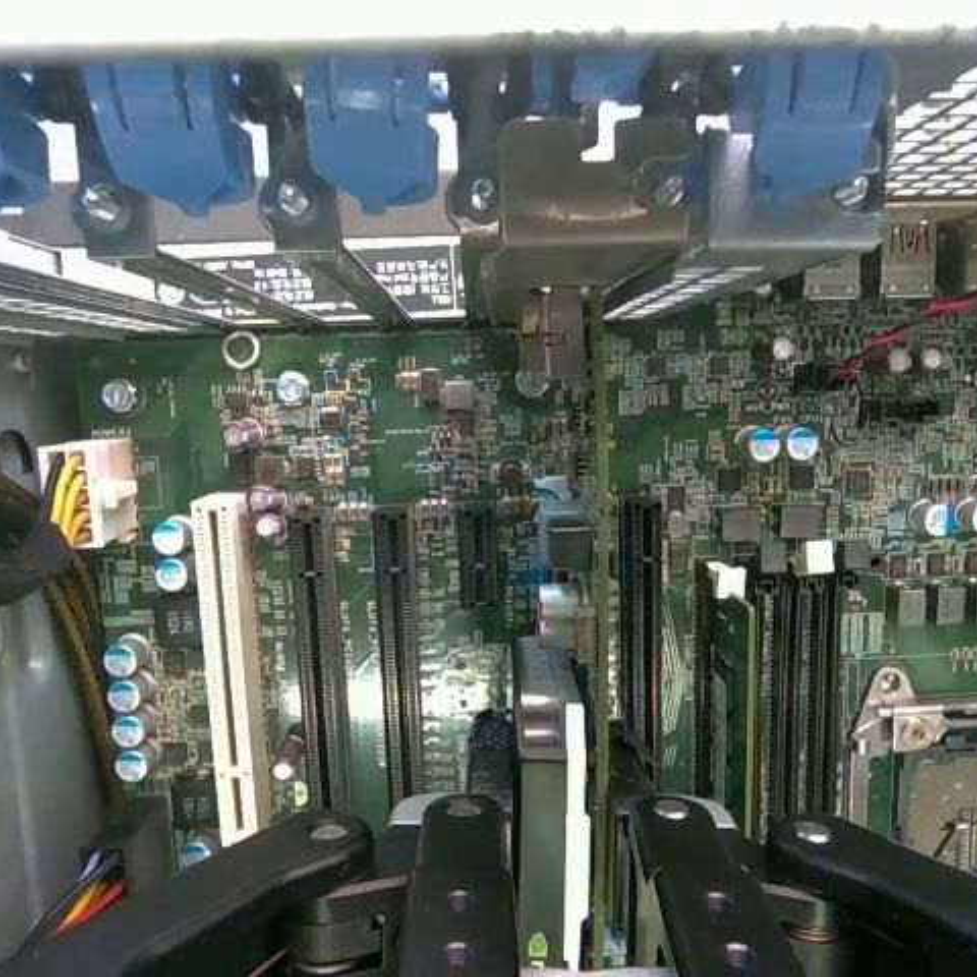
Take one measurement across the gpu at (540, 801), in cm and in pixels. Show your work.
Real size ≈ 1.1 cm
Opposite edges: (515, 801), (585, 801)
Size in pixels = 585 - 515 = 70 px
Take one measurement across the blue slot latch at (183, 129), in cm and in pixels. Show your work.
Real size ≈ 1.2 cm
Opposite edges: (104, 151), (232, 116)
Size in pixels = √((232 - 104)² + (151 - 116)²) = 133 px
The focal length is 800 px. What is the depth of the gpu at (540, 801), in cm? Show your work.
Distance = focal length × real size / size in pixels = 800 × 1.1 / 70 = 12.6 cm
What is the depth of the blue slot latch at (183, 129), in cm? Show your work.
Distance = focal length × real size / size in pixels = 800 × 1.2 / 133 = 7.2 cm
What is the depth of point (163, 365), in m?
0.193
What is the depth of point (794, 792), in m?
0.214
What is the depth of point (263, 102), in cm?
8.1
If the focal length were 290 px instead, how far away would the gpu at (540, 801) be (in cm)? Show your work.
Distance = focal length × real size / size in pixels = 290 × 1.1 / 70 = 4.6 cm
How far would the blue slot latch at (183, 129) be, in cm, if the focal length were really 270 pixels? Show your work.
Distance = focal length × real size / size in pixels = 270 × 1.2 / 133 = 2.4 cm
